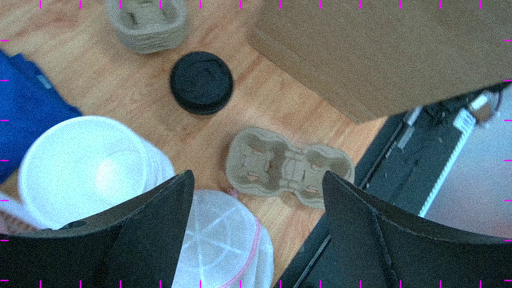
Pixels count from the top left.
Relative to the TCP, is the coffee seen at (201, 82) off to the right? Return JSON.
{"value": false}
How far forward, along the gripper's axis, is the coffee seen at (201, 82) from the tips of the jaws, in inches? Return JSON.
{"value_in": 8.1}
